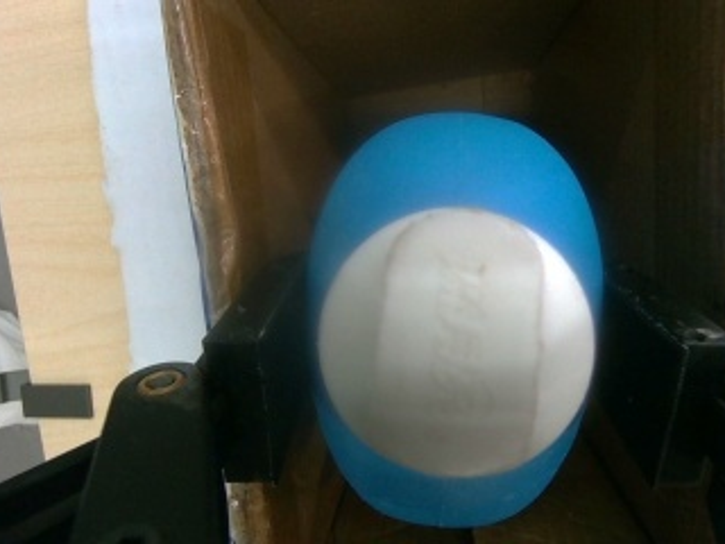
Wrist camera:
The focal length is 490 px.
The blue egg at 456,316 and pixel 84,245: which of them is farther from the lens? My answer is pixel 84,245.
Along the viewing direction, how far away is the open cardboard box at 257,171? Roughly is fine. 11 cm, roughly.
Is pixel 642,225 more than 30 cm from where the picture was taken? no
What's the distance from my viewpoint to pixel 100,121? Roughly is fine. Around 27 cm.
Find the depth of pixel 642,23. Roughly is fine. The camera is 11 cm from pixel 642,23.
